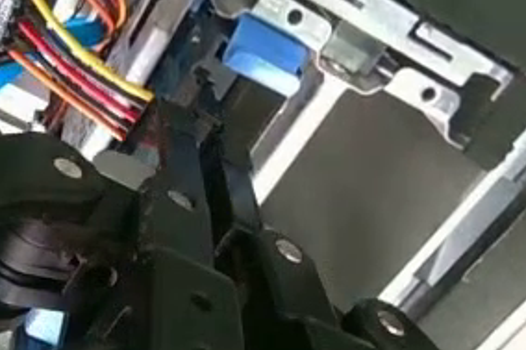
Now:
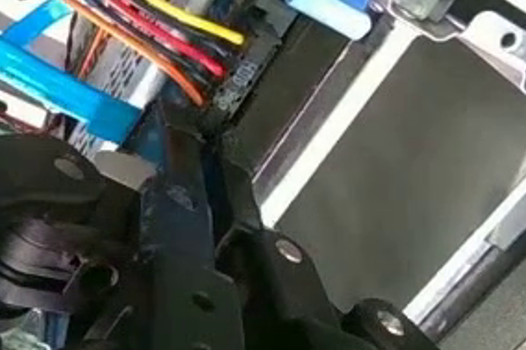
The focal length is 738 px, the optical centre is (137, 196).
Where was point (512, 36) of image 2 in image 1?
[431, 90]
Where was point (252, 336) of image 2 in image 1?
on the gripper
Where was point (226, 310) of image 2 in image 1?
on the gripper
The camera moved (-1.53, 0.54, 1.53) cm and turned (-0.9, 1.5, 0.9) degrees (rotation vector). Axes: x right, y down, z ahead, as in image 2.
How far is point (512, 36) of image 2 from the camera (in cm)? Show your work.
Same point in image 1: (431, 90)
Lens distortion: small
Without the rotation = (431, 90) rotated by (0.9, -1.5, -0.9) degrees = (408, 75)
Shift in x = 408 - 512 = -104 px
Pixels from centre = 408 - 137 = 271 px
Depth = (focal length · move right - pixels from centre · move ahead) / shift = (738 · (-1.53) - 271 · 1.53) / (-104) = (-1129.14 - 414.63) / (-104) = -1543.77 / (-104) = 14.8 cm
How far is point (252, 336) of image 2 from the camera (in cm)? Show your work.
Same point in image 1: it moves with the camera, so can't triangulate
Depth ≈ 11.5 cm
